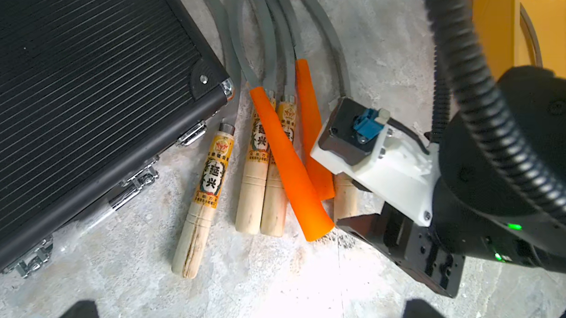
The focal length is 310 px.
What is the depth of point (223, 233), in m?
0.31
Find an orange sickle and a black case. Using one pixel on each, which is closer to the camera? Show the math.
Orange sickle: pixel (314, 220), depth ≈ 28.0 cm
Black case: pixel (14, 58), depth ≈ 21.4 cm
Compare the depths: 21.4 < 28.0
Closer to the camera: black case
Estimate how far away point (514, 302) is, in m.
0.41
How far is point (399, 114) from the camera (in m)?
0.38
